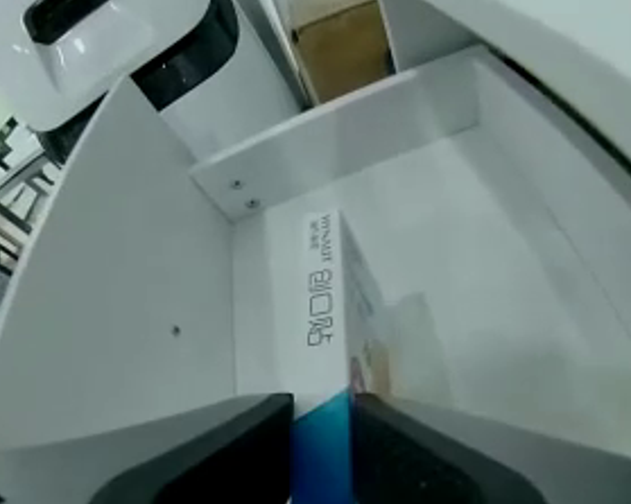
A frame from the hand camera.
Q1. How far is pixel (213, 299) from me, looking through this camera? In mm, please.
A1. 283

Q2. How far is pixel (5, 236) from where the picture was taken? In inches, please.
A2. 79.2

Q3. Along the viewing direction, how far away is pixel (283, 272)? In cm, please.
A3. 30.6

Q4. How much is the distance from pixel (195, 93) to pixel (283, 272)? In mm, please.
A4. 517

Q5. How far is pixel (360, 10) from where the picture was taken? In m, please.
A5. 0.316

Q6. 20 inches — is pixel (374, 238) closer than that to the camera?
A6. yes

